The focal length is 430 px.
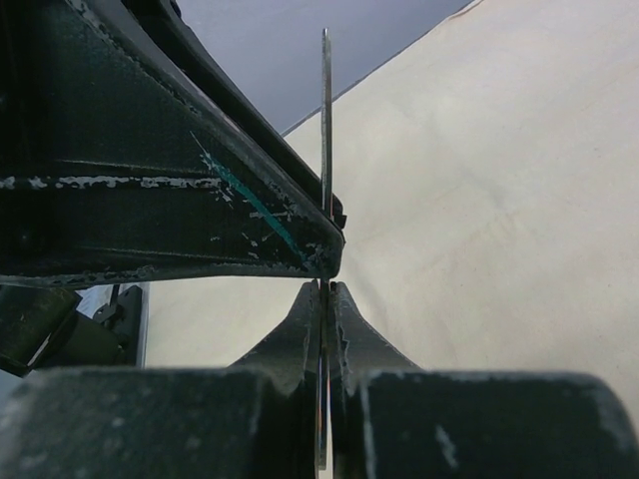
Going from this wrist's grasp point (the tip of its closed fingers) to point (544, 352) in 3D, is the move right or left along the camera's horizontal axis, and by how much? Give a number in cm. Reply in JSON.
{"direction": "right", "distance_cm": 12.1}

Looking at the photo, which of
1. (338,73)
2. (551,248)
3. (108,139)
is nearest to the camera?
(108,139)

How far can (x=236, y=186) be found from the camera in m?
0.104

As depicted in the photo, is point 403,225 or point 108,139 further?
point 403,225

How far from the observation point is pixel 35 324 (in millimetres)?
360

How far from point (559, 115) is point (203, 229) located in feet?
1.077

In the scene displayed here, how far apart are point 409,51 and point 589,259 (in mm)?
369

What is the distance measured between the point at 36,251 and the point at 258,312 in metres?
0.280

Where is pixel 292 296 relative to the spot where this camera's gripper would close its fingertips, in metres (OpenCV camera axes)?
(-0.025, 0.031, 0.217)

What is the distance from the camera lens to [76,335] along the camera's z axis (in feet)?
1.303

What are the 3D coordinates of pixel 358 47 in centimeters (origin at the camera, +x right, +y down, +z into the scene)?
(5.8, -27.9, 62.6)

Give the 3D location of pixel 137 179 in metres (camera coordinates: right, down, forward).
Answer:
(-0.043, -0.014, 0.102)

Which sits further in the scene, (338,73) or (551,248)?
(338,73)

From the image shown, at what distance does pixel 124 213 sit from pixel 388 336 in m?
0.219

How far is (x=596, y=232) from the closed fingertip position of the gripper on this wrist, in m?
0.202

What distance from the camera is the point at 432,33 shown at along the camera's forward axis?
524 mm

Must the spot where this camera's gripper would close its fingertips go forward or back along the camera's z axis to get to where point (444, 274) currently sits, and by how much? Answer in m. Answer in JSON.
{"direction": "forward", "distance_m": 0.149}

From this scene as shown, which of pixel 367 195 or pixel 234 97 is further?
pixel 367 195

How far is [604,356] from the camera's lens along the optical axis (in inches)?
8.51

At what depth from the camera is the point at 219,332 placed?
0.387m

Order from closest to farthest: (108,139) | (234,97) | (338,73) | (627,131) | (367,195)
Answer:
1. (108,139)
2. (234,97)
3. (627,131)
4. (367,195)
5. (338,73)

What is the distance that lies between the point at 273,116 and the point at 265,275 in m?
0.582

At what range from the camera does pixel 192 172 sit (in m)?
0.102

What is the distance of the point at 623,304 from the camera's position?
0.742 ft

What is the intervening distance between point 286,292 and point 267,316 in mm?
26

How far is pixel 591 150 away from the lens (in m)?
0.298

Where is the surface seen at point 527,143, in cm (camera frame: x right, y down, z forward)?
(16.4, -7.6, 33.4)
